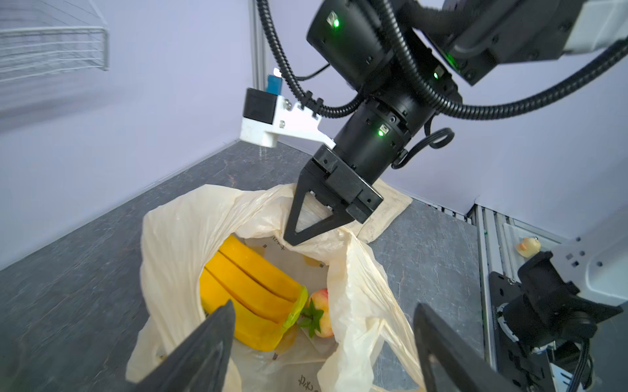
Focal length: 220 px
- What's nearer the camera in this picture, the point at (420,85) or the point at (447,193)?
[a] the point at (447,193) [b] the point at (420,85)
- [b] the point at (420,85)
- Can you tell me which is farther away, the point at (236,271) or the point at (532,208)?
[a] the point at (236,271) [b] the point at (532,208)
- [b] the point at (532,208)
- Can you tell how far the point at (392,311) is from the camera?
[a] 8 inches [b] 4 inches
- [a] 8 inches
- How far away from the viewer does the point at (78,155) sit?
[a] 8 inches [b] 16 inches
- [b] 16 inches
